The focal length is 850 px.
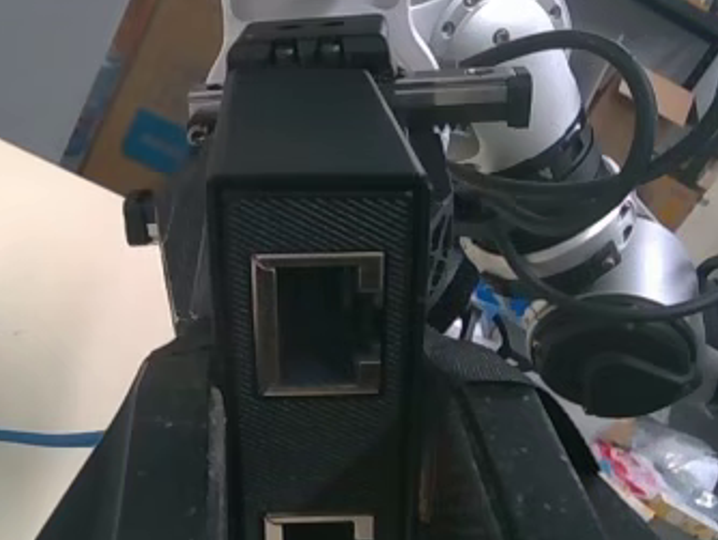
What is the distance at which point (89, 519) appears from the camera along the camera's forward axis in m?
0.063

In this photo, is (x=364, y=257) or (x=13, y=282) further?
(x=13, y=282)

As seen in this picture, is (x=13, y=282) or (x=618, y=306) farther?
(x=13, y=282)

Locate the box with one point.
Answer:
(321,300)

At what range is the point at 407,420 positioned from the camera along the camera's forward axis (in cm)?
8.7

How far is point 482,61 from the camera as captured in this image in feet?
0.935

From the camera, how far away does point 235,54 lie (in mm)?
189

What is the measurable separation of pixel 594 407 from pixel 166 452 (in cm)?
32.6

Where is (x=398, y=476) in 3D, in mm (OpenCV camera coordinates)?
(4, 21, 88)

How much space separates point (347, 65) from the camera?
18.1 cm

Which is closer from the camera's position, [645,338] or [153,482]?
[153,482]

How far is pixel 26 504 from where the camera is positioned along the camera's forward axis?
0.329m

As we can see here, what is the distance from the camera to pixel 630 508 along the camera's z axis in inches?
2.61

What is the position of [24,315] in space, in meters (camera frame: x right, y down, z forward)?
(-0.181, 0.025, 0.440)

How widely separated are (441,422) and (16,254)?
0.460m

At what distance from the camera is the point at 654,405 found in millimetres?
369

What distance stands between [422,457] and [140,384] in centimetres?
2.9
